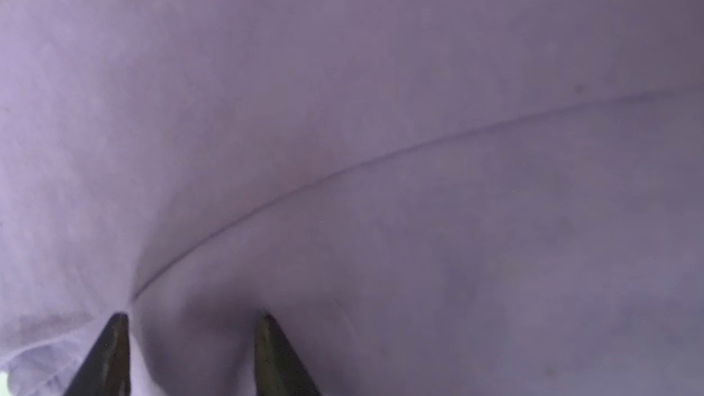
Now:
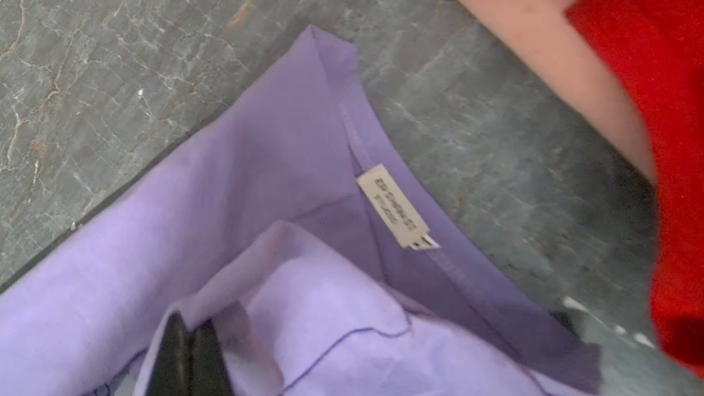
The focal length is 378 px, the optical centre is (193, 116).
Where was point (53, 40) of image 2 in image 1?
out of view
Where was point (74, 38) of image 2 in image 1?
out of view
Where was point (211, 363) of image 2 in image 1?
on the gripper
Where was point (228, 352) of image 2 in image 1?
on the gripper
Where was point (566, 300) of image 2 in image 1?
out of view
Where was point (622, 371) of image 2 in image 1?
out of view
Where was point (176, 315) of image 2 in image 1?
on the gripper
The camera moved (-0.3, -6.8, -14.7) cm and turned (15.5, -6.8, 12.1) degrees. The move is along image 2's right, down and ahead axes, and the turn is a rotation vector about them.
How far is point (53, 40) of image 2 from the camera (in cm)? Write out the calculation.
Match in image 1: out of view, so can't triangulate
Depth ≈ 31.9 cm
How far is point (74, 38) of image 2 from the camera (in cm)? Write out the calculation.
Match in image 1: out of view, so can't triangulate
Depth ≈ 31.0 cm
